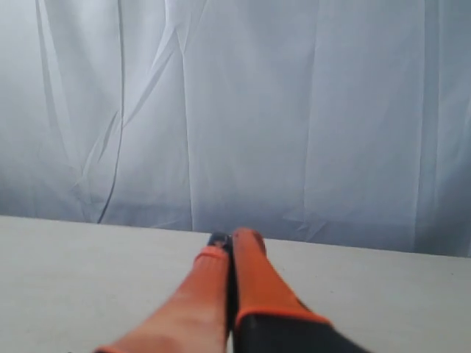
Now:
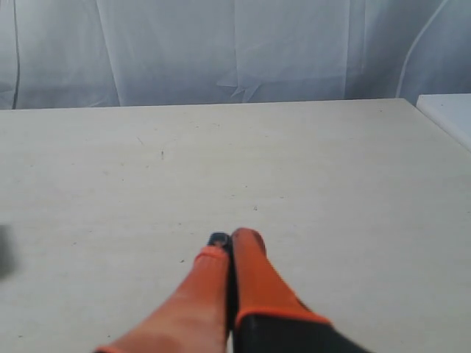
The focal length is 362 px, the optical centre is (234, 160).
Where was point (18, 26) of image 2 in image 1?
[120, 153]
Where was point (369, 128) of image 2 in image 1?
[440, 298]
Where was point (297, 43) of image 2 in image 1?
[365, 191]
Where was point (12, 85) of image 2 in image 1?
[105, 199]
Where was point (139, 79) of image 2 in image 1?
[213, 205]
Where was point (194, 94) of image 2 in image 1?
[261, 223]
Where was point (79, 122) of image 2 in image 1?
[156, 247]
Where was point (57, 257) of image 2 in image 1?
out of view
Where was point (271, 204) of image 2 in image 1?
out of view
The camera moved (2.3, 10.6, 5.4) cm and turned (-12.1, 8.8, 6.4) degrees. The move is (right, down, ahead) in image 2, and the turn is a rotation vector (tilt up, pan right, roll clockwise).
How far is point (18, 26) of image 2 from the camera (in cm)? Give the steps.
Same point in image 1: (120, 153)
Lens distortion: small
Corrected for the turn = (120, 153) rotated by (12.1, -8.8, -6.4) degrees = (47, 89)
Disparity in y = 89 - 26 = 63 px
Pixels from centre = 89 - 160 = -71 px
Depth = (focal length * move down - pixels from centre * move ahead) / disparity = (362 * 10.6 - (-71) * 5.4) / 63 = (3837.2 - (-383.4)) / 63 = 4220.6 / 63 = 67.0 cm
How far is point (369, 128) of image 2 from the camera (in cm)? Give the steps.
Same point in image 1: (440, 298)
Lens distortion: small
Corrected for the turn = (440, 298) rotated by (12.1, -8.8, -6.4) degrees = (372, 192)
Disparity in y = 192 - 128 = 64 px
Pixels from centre = 192 - 160 = 32 px
Depth = (focal length * move down - pixels from centre * move ahead) / disparity = (362 * 10.6 - 32 * 5.4) / 64 = (3837.2 - 172.8) / 64 = 3664.4 / 64 = 57.3 cm
